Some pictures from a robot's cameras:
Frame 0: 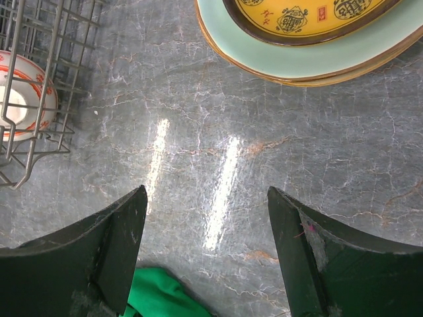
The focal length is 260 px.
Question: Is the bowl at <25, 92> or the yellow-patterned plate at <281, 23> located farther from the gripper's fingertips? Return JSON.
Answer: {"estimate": "bowl"}

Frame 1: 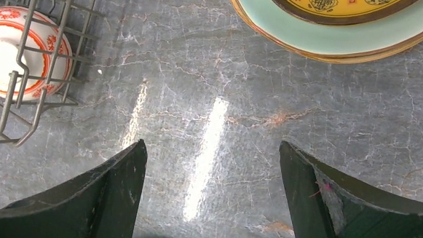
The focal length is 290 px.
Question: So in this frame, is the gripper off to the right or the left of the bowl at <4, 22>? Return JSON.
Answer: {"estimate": "right"}

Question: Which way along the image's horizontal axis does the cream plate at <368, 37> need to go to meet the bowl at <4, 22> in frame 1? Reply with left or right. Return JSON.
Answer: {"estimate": "left"}

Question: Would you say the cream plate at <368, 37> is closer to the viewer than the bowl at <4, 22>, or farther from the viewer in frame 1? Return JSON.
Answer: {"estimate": "closer"}

